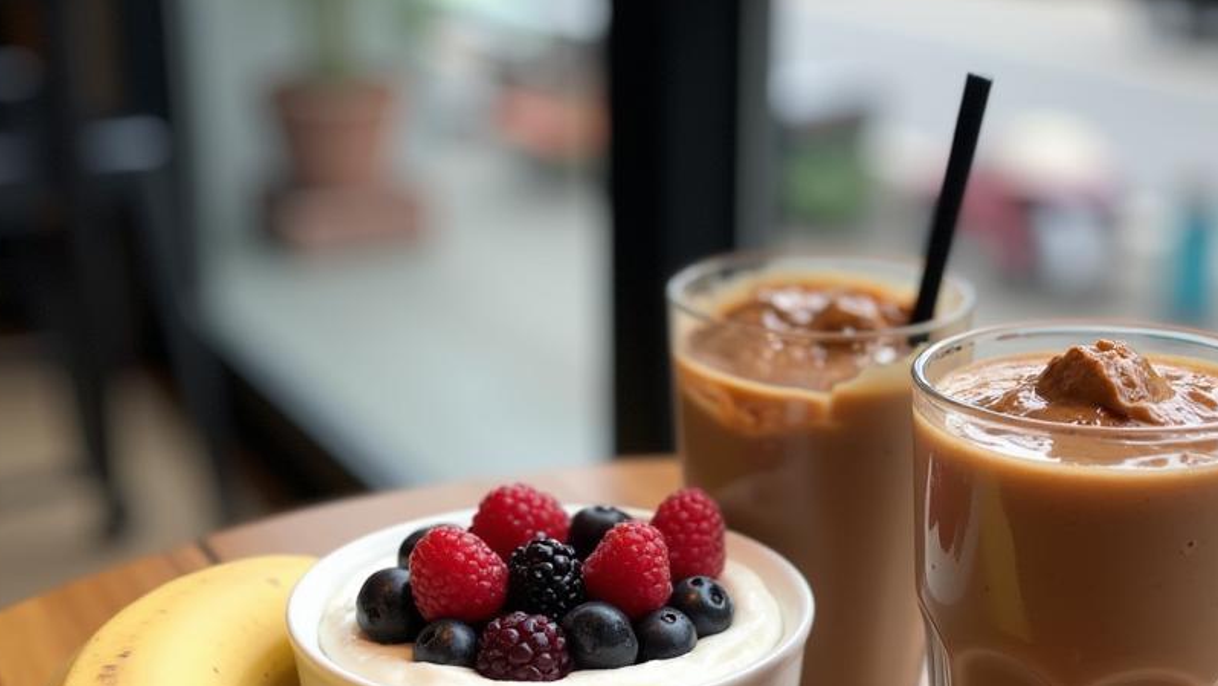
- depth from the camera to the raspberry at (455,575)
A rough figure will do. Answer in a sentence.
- The image puts the raspberry at (455,575) at a depth of 63 centimetres.
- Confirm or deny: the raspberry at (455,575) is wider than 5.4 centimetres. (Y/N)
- N
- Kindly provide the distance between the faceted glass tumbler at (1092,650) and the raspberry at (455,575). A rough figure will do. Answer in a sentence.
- Between the faceted glass tumbler at (1092,650) and the raspberry at (455,575), the distance is 14 centimetres.
